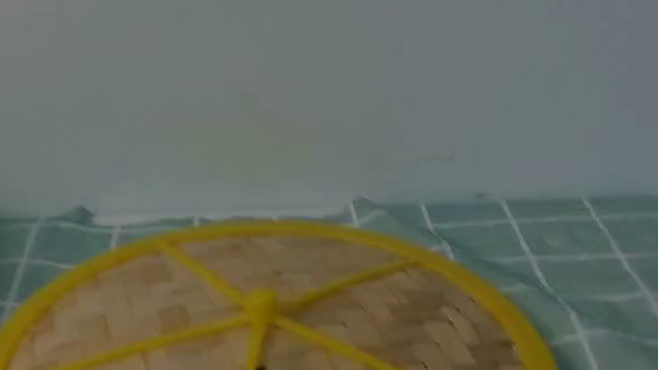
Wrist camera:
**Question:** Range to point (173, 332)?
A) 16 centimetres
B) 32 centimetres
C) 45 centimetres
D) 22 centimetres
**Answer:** C

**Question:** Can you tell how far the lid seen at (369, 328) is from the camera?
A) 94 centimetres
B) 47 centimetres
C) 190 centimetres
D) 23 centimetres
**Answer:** B

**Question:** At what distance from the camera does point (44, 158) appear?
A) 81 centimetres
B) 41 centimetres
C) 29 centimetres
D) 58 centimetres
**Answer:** D

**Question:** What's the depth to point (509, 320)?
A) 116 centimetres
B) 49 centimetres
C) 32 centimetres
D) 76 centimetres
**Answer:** B

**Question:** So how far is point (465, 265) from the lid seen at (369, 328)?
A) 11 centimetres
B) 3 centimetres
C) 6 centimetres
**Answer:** A

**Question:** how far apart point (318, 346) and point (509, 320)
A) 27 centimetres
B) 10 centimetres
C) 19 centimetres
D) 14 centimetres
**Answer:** B

